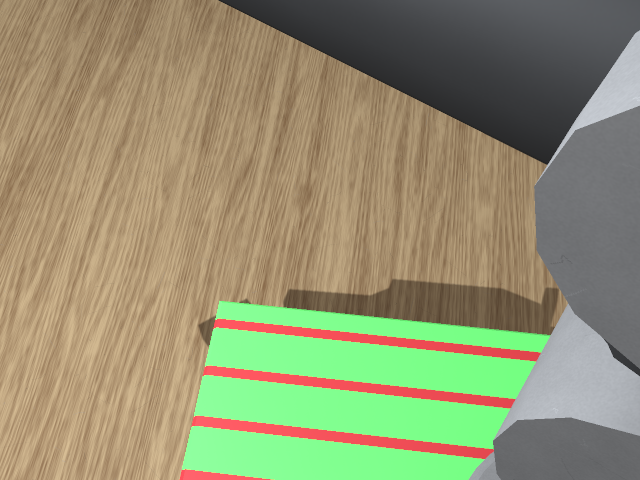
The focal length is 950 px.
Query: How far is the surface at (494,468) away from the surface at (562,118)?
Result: 25.3 cm
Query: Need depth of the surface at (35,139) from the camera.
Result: 147.8 cm
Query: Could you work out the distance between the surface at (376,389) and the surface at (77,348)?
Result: 86.0 cm
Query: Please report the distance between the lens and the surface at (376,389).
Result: 47.6 cm
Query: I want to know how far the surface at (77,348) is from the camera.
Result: 126.0 cm
